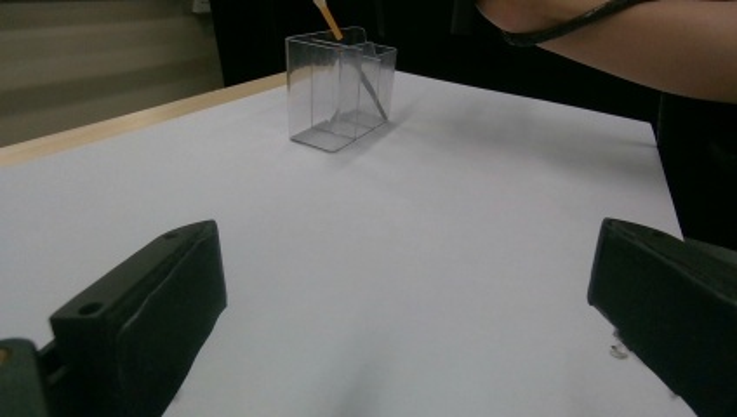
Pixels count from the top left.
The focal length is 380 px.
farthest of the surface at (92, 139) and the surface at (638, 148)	the surface at (638, 148)
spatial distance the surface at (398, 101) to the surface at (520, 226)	302 mm
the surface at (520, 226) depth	300 mm
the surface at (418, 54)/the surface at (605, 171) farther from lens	the surface at (418, 54)
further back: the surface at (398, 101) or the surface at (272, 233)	the surface at (398, 101)
